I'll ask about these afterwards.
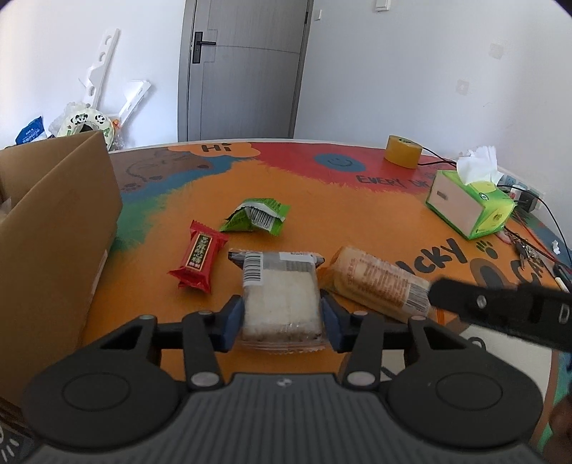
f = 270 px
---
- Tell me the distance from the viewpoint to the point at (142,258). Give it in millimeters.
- 196 millimeters
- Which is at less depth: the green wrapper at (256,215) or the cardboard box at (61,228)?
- the cardboard box
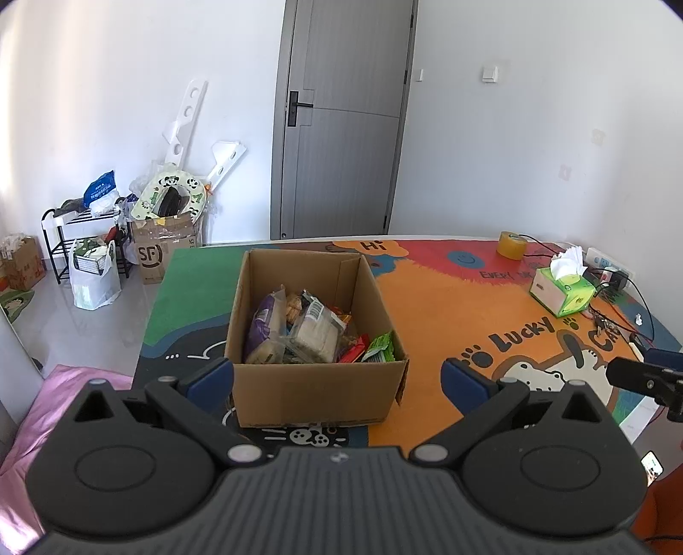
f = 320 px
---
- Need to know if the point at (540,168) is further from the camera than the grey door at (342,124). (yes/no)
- no
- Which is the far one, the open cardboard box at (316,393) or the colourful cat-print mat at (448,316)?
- the colourful cat-print mat
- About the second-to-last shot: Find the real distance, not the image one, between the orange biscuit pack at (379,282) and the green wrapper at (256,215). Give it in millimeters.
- 114 millimeters
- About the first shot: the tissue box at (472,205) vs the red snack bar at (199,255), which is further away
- the tissue box
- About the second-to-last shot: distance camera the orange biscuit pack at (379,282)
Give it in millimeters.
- 175 millimeters
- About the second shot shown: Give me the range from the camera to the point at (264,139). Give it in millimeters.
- 1726 millimeters
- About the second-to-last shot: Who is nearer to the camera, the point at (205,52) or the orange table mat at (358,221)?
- the orange table mat at (358,221)
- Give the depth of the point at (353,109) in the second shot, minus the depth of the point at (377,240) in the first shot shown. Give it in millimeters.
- 1519 millimeters
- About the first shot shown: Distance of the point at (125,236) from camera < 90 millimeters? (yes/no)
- no
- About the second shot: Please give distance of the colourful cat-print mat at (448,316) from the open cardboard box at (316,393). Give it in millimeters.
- 304 millimeters
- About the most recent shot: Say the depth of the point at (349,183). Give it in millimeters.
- 2052 millimeters
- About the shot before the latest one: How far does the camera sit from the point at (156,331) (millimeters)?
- 86 millimeters
